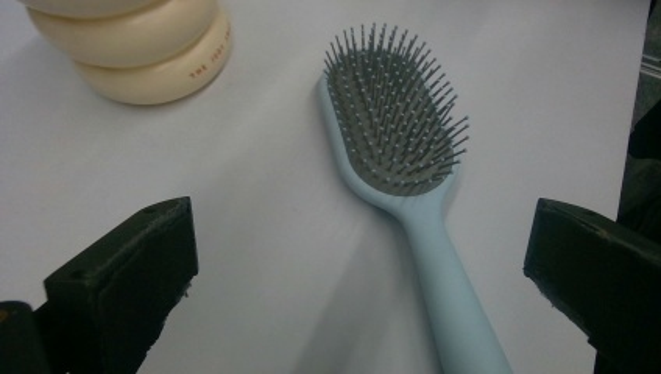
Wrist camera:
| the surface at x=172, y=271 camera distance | 7.3 cm. |
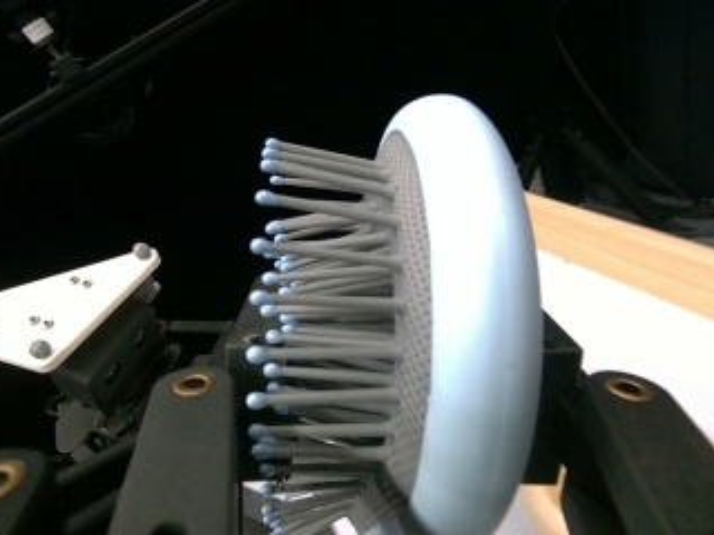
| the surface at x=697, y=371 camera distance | 38.5 cm. |
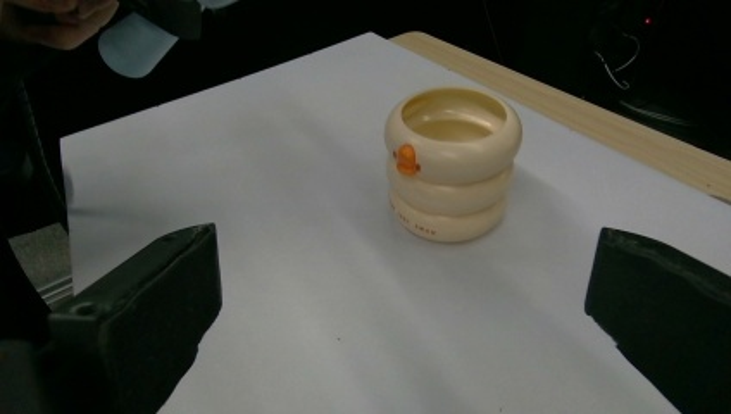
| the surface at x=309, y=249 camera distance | 32.9 cm. |
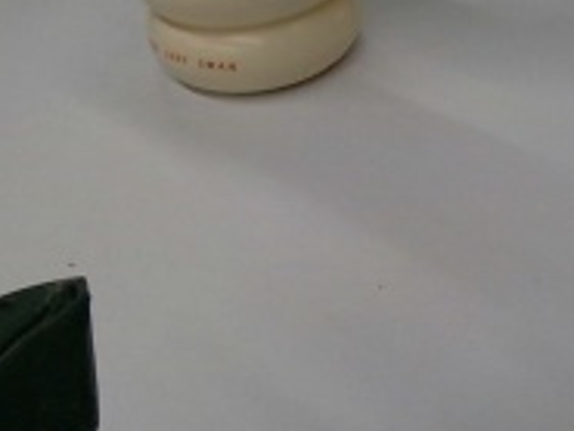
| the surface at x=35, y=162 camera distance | 30.6 cm. |
